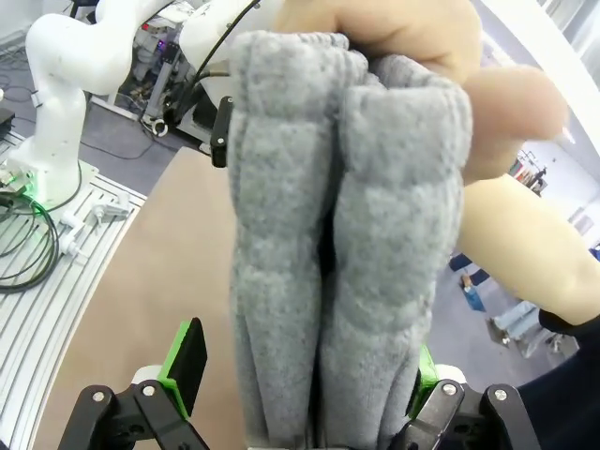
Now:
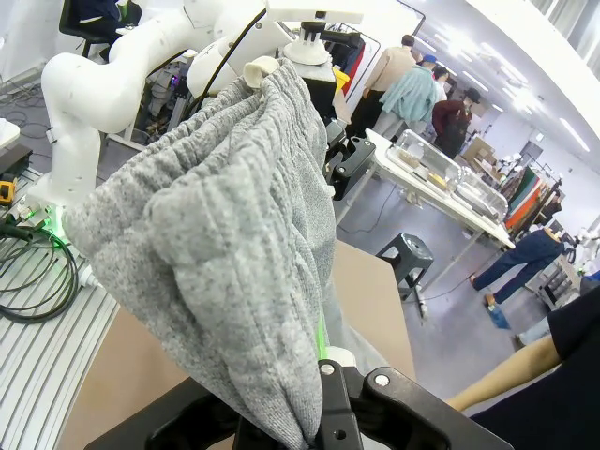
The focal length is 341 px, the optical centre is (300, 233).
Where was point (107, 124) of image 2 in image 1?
[97, 85]
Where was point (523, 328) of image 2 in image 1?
[498, 312]
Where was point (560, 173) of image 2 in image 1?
[544, 163]
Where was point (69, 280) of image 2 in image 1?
[50, 248]
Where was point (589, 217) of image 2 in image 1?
[570, 207]
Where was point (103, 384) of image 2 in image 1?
[85, 358]
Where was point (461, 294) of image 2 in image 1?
[438, 274]
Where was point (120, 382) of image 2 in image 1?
[102, 356]
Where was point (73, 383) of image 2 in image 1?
[53, 356]
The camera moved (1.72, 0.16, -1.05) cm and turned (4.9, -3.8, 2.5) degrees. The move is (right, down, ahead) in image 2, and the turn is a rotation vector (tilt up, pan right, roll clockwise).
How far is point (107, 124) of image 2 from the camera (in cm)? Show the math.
In image 1: (97, 85)
Lens distortion: too large to triangulate
Depth ~ 52.7 cm
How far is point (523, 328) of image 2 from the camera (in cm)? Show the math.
In image 1: (498, 312)
Lens distortion: too large to triangulate
Depth ~ 322.1 cm
